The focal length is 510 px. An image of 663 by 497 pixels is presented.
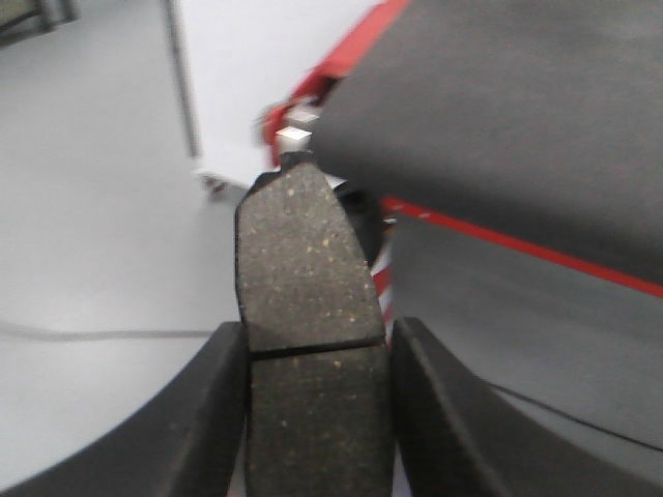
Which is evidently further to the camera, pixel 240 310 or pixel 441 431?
pixel 240 310

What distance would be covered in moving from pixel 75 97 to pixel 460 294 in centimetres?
173.1

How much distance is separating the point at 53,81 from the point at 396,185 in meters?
2.06

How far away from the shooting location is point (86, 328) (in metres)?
1.39

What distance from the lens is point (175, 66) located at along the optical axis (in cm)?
137.2

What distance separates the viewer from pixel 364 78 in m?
0.76

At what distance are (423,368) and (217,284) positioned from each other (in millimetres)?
1437

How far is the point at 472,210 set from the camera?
647 mm

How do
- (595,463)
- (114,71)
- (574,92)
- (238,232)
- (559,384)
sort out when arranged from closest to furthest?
(595,463) < (238,232) < (574,92) < (559,384) < (114,71)

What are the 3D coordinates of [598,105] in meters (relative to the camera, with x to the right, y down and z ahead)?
(0.383, -0.166, 0.710)

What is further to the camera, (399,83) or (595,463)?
(399,83)

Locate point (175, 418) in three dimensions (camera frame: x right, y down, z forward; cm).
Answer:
(-2.1, 2.9, 7.6)

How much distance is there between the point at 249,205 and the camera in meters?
0.13

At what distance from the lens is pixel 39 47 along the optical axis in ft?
7.97

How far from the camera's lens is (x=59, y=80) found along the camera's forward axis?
2229 mm

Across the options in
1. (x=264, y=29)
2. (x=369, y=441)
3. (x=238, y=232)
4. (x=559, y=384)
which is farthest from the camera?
(x=559, y=384)

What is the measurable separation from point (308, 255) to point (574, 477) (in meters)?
0.08

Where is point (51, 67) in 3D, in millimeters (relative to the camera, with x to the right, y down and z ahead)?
(-1197, -704, 2300)

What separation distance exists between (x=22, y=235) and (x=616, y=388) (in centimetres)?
173.6

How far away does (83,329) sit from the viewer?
1387 millimetres

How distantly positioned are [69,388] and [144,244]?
0.47m

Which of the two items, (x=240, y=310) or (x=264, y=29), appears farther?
(x=264, y=29)

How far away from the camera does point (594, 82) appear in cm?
74.7
